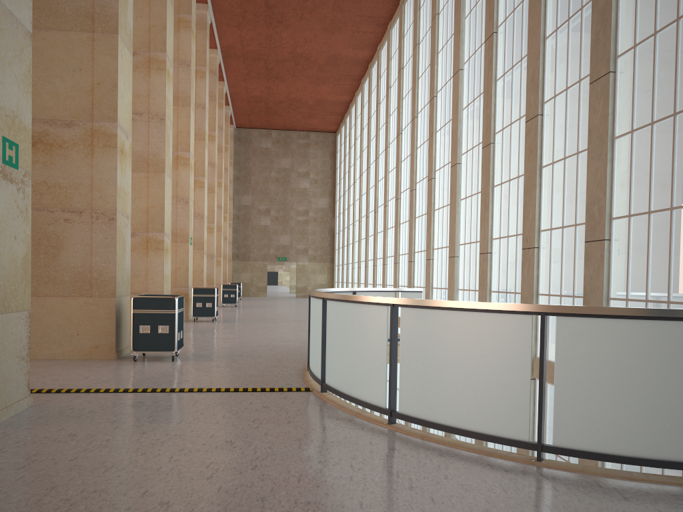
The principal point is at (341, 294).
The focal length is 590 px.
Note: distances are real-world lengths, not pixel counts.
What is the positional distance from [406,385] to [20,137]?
651 cm

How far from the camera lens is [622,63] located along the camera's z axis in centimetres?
1213

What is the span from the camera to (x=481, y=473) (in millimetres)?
6202

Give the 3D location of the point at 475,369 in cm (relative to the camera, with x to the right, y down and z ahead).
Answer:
(161, 89, 706)

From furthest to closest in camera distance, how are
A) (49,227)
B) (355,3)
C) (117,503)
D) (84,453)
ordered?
1. (355,3)
2. (49,227)
3. (84,453)
4. (117,503)

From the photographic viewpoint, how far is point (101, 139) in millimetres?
13877

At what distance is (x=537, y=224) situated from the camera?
51.3ft

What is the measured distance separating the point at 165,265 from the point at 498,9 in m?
13.9

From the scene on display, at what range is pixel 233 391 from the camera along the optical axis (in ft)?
33.9

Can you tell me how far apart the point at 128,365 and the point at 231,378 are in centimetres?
291

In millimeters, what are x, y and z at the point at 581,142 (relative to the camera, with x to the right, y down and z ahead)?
(5564, -3527, 13658)

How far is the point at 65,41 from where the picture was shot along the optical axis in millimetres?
13739

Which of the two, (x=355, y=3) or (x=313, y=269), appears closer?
(x=355, y=3)

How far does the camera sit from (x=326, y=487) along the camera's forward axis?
568 cm

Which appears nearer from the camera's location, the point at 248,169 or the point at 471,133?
the point at 471,133

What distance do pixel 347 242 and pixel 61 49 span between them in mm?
39083

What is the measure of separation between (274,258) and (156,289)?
41.1 meters

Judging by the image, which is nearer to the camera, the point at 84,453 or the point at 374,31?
the point at 84,453

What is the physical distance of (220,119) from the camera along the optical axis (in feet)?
152

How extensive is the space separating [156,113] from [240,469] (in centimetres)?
1718

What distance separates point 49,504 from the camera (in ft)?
16.9

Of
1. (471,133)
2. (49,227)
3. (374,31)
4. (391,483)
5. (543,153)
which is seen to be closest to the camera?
(391,483)

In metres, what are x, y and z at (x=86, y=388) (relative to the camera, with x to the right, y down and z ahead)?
(-4.50, 1.65, 10.41)
